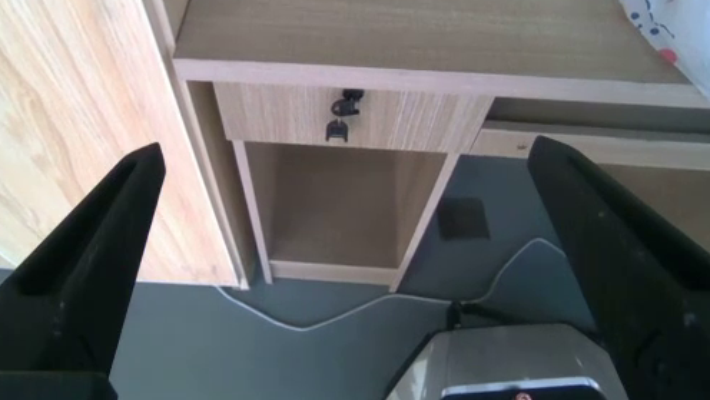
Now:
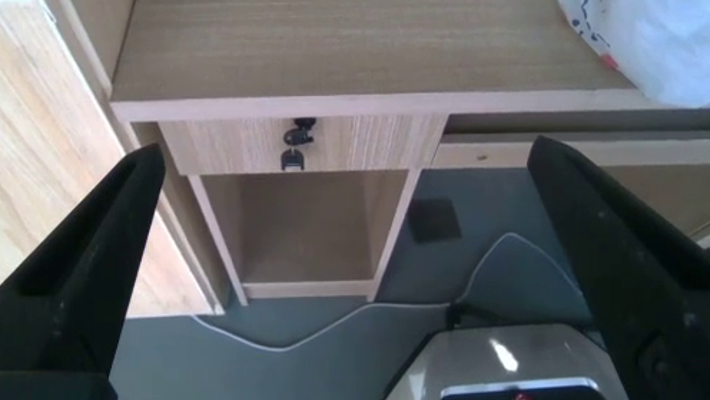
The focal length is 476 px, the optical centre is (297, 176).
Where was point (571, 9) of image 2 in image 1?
[632, 2]
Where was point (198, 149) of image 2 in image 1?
[247, 114]
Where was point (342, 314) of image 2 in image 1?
[364, 301]
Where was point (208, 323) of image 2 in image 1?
[232, 296]
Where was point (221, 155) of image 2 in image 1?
[268, 122]
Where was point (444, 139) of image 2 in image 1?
[486, 124]
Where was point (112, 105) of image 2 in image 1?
[174, 62]
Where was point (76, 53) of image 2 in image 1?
[148, 8]
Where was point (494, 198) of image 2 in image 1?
[527, 202]
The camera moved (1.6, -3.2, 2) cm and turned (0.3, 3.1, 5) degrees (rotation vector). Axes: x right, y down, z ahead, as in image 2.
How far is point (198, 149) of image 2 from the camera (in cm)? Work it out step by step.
Same point in image 1: (247, 114)
Lens distortion: small
Without the rotation = (247, 114) rotated by (-0.3, -3.1, -5) degrees = (216, 122)
Shift in y = 122 − 149 = -27 px
Pixels from centre = 122 − 176 = -54 px
Depth = (focal length × move down − pixels from centre × move ahead) / shift = (476 × (-3.2) − (-54) × 2) / (-27) = (-1523.2 − (-108)) / (-27) = -1415.2 / (-27) = 52.4 cm
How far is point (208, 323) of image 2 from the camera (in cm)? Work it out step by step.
Same point in image 1: (232, 296)
Lens distortion: small
Without the rotation = (232, 296) rotated by (-0.3, -3.1, -5) degrees = (216, 306)
Shift in y = 306 − 323 = -17 px
Pixels from centre = 306 − 176 = 130 px
Depth = (focal length × move down − pixels from centre × move ahead) / shift = (476 × (-3.2) − 130 × 2) / (-17) = (-1523.2 − 260) / (-17) = -1783.2 / (-17) = 104.9 cm
